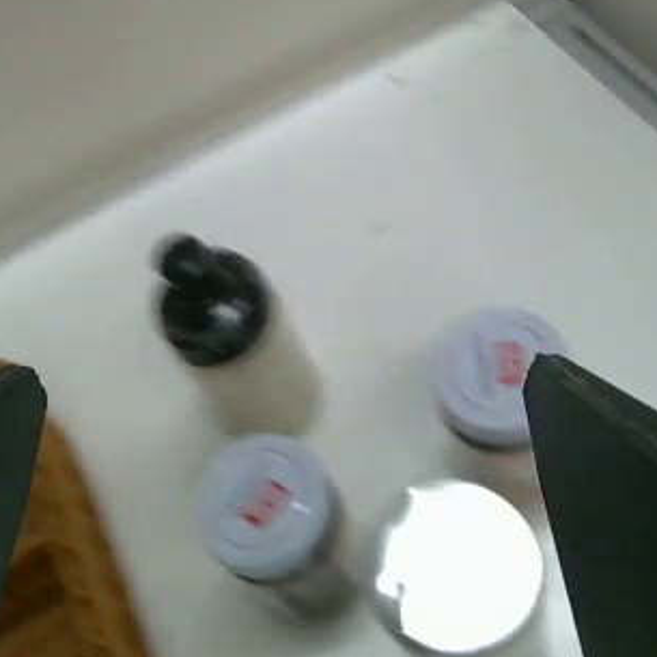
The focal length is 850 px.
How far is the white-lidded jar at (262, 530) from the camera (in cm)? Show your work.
Real size ≈ 6.0 cm
Edges: (205, 542), (344, 514)
Size in the image = √((344 − 205)² + (542 − 514)²) = 142 px
Distance = focal length × real size ÷ size in the image = 850 × 6.0 ÷ 142 = 35.9 cm
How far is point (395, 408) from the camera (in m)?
0.48
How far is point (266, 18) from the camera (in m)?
0.59
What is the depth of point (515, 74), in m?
0.61
